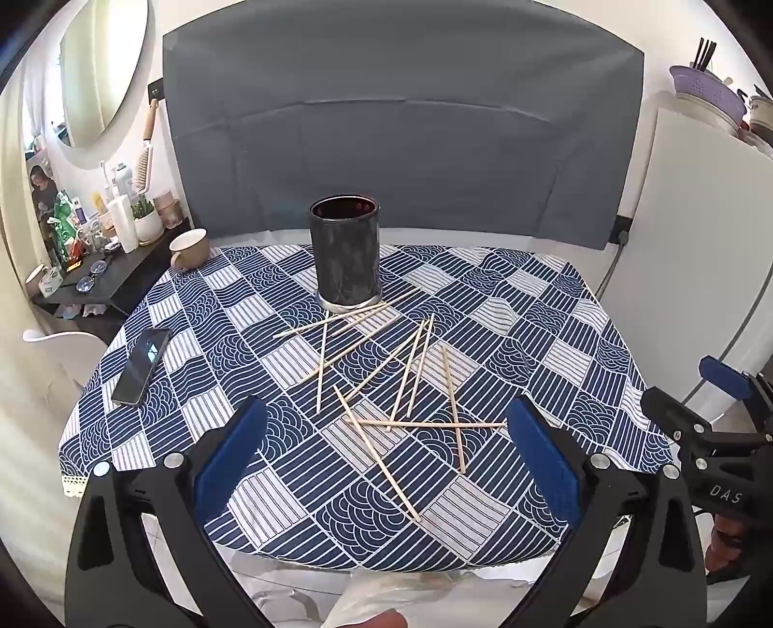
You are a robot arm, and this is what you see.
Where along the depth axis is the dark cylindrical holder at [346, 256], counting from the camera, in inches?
16 in
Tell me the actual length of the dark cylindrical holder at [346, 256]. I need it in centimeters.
19 cm
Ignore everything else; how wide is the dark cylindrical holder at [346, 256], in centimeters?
10 cm
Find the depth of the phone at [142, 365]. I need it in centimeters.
36 cm
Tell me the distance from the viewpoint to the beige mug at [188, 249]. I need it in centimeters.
54 cm
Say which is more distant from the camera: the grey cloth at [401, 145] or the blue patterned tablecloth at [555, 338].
The grey cloth
